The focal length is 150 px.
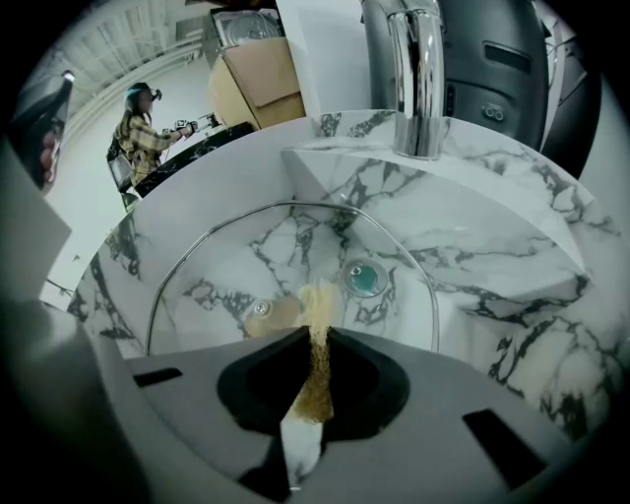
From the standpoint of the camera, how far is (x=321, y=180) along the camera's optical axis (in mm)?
195

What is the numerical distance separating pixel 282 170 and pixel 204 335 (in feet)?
0.947

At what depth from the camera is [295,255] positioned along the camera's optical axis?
234 millimetres

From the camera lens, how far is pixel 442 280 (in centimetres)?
13.6

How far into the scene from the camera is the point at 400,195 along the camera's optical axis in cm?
12.3

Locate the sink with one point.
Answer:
(492,246)

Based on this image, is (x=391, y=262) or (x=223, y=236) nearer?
(x=391, y=262)

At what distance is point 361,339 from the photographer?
0.081 metres

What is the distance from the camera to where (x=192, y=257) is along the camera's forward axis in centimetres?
20.8

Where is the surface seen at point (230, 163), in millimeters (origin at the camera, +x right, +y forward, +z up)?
(-125, 182, 133)

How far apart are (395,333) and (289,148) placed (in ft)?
0.967

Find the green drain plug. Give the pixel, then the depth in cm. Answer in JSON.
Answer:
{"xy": [361, 278], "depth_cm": 18.8}

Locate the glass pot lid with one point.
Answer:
[280, 250]

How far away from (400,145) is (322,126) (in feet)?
0.548

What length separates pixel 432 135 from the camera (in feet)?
0.290

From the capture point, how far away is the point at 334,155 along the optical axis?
0.149m

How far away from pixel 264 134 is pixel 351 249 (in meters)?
0.225

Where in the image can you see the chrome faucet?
(418, 79)

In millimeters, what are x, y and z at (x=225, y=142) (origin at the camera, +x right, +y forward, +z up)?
(-352, 449, 438)

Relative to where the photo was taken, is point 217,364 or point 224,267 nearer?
point 217,364
